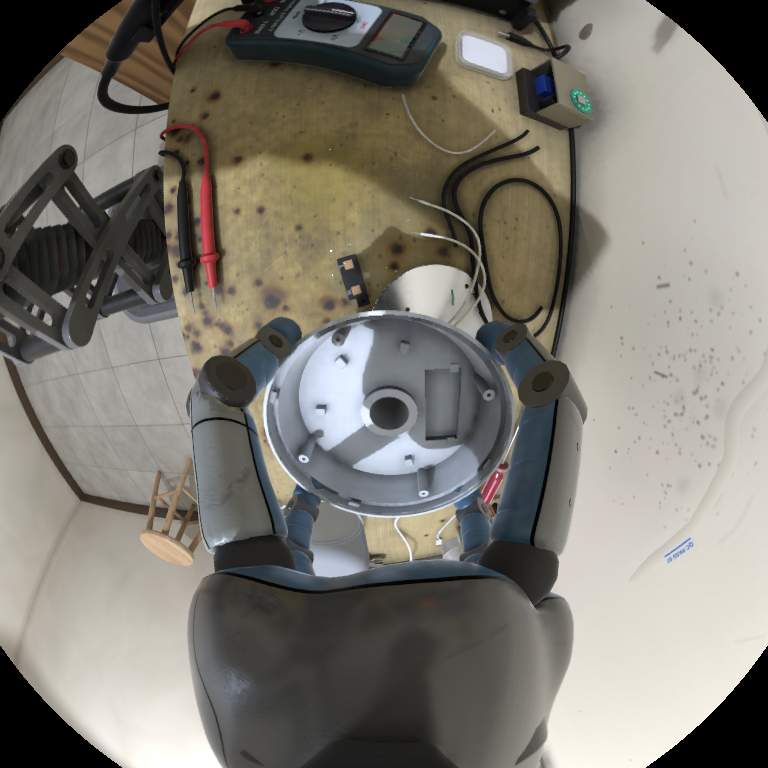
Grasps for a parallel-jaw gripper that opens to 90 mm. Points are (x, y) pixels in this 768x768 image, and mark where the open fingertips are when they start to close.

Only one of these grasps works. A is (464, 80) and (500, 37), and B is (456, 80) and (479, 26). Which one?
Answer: B

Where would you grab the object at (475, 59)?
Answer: [[478, 86], [481, 29]]

